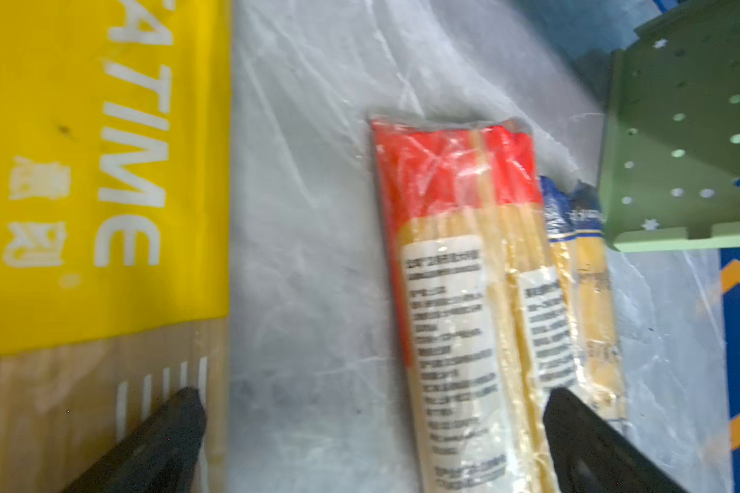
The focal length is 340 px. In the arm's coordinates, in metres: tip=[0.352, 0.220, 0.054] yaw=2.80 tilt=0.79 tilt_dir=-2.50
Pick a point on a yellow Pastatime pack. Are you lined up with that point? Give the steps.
Yellow Pastatime pack: at (68, 31)
Spot straight below the gripper: (316, 366)
Error right in the image: about -0.078 m
Error up in the image: about 0.091 m
Image right, in the arm's axes = (cos(yaw), sin(yaw)) = (cos(2.80), sin(2.80)) = (-0.942, 0.335)
Image up, in the arm's axes = (-sin(yaw), cos(yaw)) = (-0.335, -0.942)
Move = error right * image right + error up * image up = -0.078 * (-0.942, 0.335) + 0.091 * (-0.335, -0.942) = (0.043, -0.112) m
New position = tip + move = (0.352, 0.220) + (0.043, -0.112) = (0.395, 0.108) m
Length of the move = sqrt(0.043^2 + (-0.112)^2) = 0.120 m
Lined up (within 0.02 m)? 0.120 >= 0.02, so no
